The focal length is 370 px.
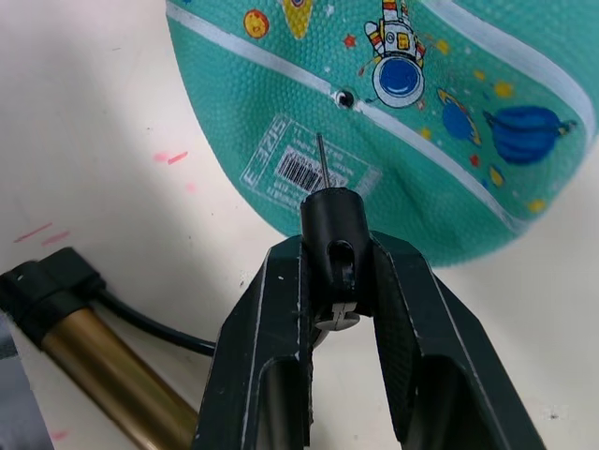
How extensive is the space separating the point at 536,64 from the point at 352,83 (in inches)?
2.40

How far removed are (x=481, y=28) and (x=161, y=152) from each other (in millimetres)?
200

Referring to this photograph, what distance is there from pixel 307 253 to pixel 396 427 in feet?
0.133

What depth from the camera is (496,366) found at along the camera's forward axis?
6.0cm

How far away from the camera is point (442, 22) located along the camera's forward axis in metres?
0.094

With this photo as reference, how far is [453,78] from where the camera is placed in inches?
4.21

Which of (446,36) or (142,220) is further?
(142,220)

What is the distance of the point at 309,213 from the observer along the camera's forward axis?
0.094 meters

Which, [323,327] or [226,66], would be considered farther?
[226,66]

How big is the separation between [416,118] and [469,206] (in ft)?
0.116

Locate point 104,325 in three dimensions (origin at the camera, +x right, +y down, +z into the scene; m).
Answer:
(-0.105, 0.056, 0.194)

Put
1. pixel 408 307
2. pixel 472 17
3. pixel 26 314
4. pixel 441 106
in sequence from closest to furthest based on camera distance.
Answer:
pixel 408 307 → pixel 472 17 → pixel 441 106 → pixel 26 314

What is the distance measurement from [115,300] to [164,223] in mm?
52

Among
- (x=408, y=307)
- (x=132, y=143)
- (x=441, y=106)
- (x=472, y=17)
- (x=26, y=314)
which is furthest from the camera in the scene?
(x=132, y=143)

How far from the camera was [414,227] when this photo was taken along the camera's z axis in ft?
0.447

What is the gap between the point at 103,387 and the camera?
0.179 m

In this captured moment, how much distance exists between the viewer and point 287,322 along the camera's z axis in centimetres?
6.3

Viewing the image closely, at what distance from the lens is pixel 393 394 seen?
70mm

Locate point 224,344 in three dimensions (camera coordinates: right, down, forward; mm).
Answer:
(-13, 21, 63)

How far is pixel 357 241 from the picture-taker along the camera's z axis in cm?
8.7

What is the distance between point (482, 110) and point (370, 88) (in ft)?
0.138

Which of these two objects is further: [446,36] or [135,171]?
[135,171]

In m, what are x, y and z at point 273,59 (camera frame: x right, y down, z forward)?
(-0.010, -0.058, 0.132)
